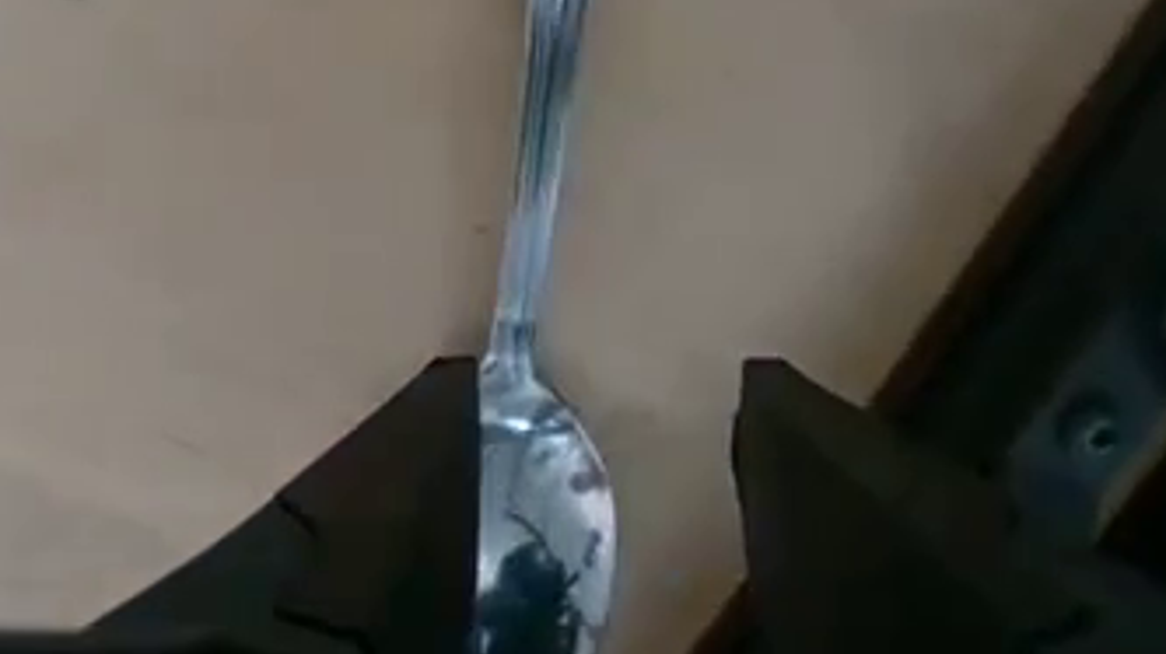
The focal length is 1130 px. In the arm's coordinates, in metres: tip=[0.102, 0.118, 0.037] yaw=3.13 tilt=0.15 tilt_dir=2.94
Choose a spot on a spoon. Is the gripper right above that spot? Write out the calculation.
Spoon: pixel (551, 89)
Where the gripper would land: (537, 217)
Error right in the picture ≈ 0.001 m
Error up in the picture ≈ 0.017 m
Picture right, in the arm's axes = (cos(yaw), sin(yaw)) = (cos(3.13), sin(3.13)) = (-1.000, 0.012)
Picture up, in the arm's axes = (-sin(yaw), cos(yaw)) = (-0.012, -1.000)
Move = error right · picture right + error up · picture up = 0.001 · (-1.000, 0.012) + 0.017 · (-0.012, -1.000) = (-0.001, -0.017) m
Goal = tip + move = (0.102, 0.118) + (-0.001, -0.017) = (0.101, 0.101) m
Distance to move = √((-0.001)² + (-0.017)²) = 0.017 m
Lined up (within 0.02 m)? 0.017 < 0.02, so yes
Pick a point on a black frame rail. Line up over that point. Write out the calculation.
Black frame rail: pixel (1160, 141)
Where the gripper would land: (537, 217)
Error right in the picture ≈ 0.077 m
Error up in the picture ≈ 0.011 m
Picture right, in the arm's axes = (cos(yaw), sin(yaw)) = (cos(3.13), sin(3.13)) = (-1.000, 0.012)
Picture up, in the arm's axes = (-sin(yaw), cos(yaw)) = (-0.012, -1.000)
Move = error right · picture right + error up · picture up = 0.077 · (-1.000, 0.012) + 0.011 · (-0.012, -1.000) = (-0.077, -0.010) m
Goal = tip + move = (0.102, 0.118) + (-0.077, -0.010) = (0.025, 0.108) m
Distance to move = √((-0.077)² + (-0.010)²) = 0.078 m
Lined up already (within 0.02 m)? 0.078 ≥ 0.02, so no
